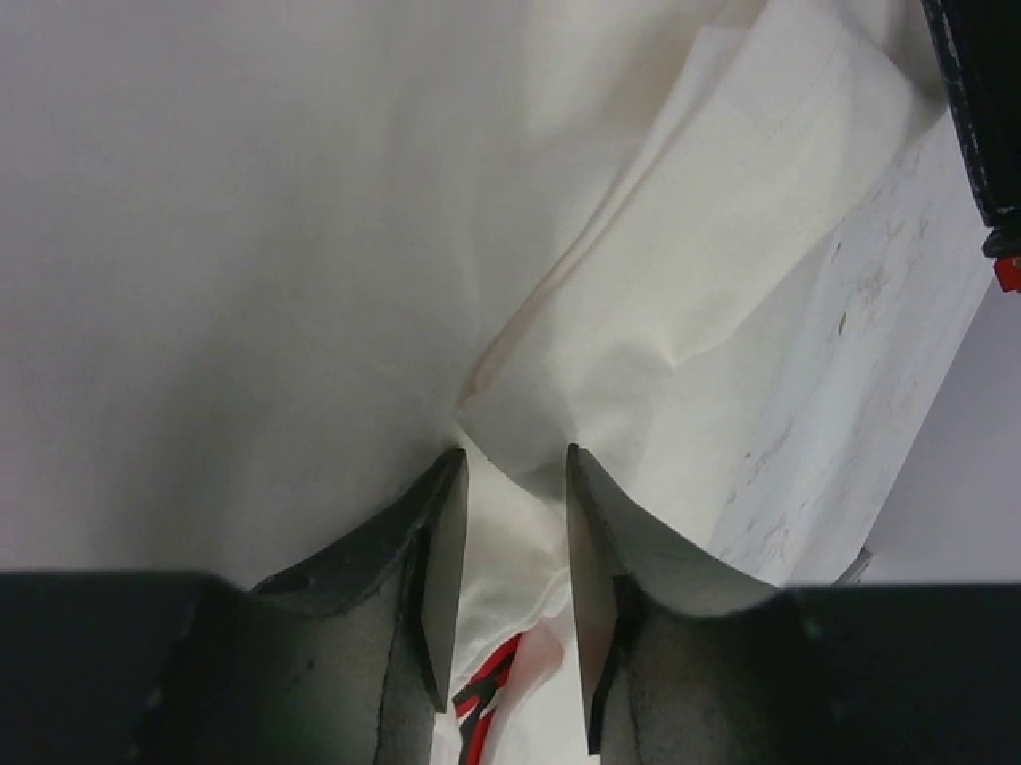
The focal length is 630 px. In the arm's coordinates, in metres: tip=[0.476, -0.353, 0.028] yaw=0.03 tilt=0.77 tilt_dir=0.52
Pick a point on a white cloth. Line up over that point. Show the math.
White cloth: at (324, 243)
Spot straight below the gripper: (500, 454)
Error right in the picture ≈ -0.032 m
Error up in the picture ≈ 0.058 m
Picture right, in the arm's axes = (cos(yaw), sin(yaw)) = (cos(0.03), sin(0.03)) = (1.000, 0.030)
Picture up, in the arm's axes = (-sin(yaw), cos(yaw)) = (-0.030, 1.000)
Move = error right * picture right + error up * picture up = -0.032 * (1.000, 0.030) + 0.058 * (-0.030, 1.000) = (-0.034, 0.057) m
Goal = tip + move = (0.476, -0.353) + (-0.034, 0.057) = (0.442, -0.296) m
Distance to move = sqrt((-0.034)^2 + 0.057^2) = 0.066 m
Lined up before moving (within 0.02 m)? 0.066 >= 0.02, so no
